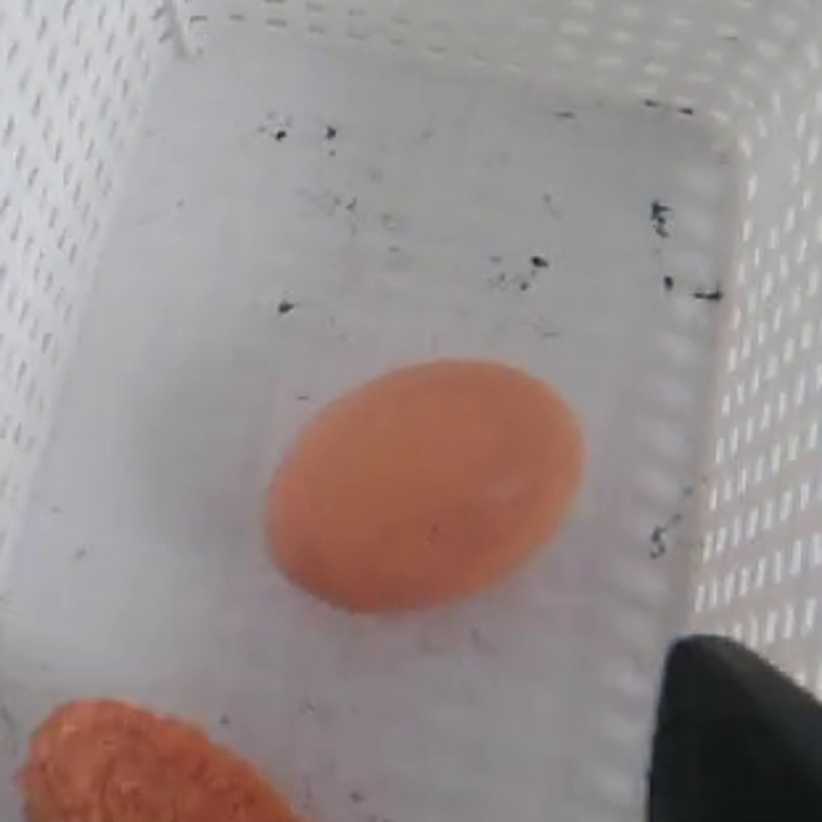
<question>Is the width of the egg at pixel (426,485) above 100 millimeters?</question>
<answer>no</answer>
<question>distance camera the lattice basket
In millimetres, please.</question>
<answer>278 millimeters</answer>
